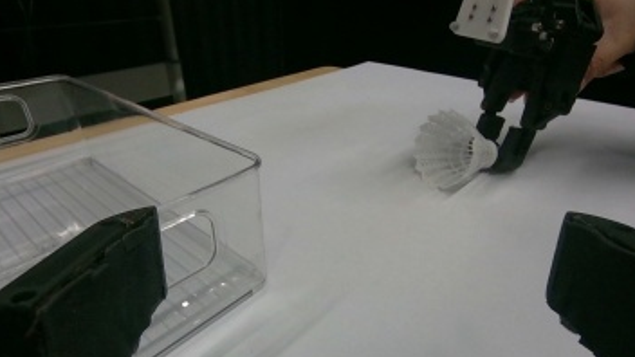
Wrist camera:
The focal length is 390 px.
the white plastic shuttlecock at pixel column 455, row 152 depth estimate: 33.6 centimeters
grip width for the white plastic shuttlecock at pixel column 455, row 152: 5.9 centimeters
